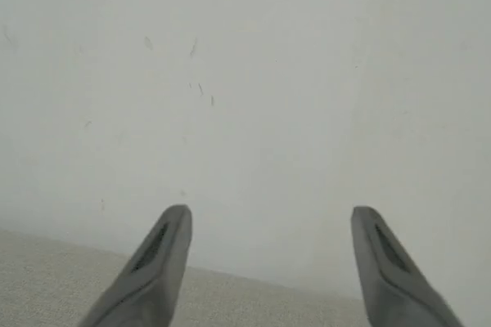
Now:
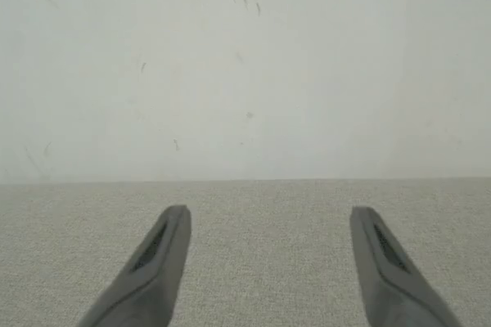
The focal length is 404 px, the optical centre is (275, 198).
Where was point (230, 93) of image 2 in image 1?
[169, 168]
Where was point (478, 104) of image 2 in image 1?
[397, 230]
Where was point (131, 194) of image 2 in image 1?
[32, 260]
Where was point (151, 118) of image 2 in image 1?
[84, 174]
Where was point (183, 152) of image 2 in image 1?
[109, 213]
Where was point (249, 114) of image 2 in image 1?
[183, 191]
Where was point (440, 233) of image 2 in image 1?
out of view
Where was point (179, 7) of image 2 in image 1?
[136, 79]
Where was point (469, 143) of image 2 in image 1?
hidden
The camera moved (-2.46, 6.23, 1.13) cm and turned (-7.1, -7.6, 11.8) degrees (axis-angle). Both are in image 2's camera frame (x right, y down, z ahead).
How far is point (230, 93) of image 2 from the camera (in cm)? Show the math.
In image 1: (169, 168)
Lens distortion: small
Corrected for the turn = (169, 168) rotated by (7.1, 7.6, -11.8) degrees = (214, 135)
Disparity in y = 135 − 93 = 42 px
Pixels from centre = 135 − 198 = -63 px
Depth = (focal length × move down − pixels from centre × move ahead) / disparity = (404 × 6.23 − (-63) × 1.13) / 42 = (2516.92 − (-71.19)) / 42 = 2588.11 / 42 = 61.6 cm
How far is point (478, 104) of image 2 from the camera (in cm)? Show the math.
In image 1: (397, 230)
Lens distortion: small
Corrected for the turn = (397, 230) rotated by (7.1, 7.6, -11.8) degrees = (457, 148)
Disparity in y = 148 − 104 = 44 px
Pixels from centre = 148 − 198 = -50 px
Depth = (focal length × move down − pixels from centre × move ahead) / disparity = (404 × 6.23 − (-50) × 1.13) / 44 = (2516.92 − (-56.5)) / 44 = 2573.42 / 44 = 58.5 cm
